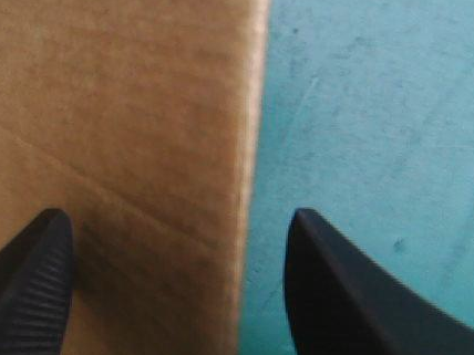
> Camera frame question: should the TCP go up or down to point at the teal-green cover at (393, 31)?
up
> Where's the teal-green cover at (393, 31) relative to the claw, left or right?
right
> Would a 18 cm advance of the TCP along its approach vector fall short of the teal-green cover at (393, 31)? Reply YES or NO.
NO
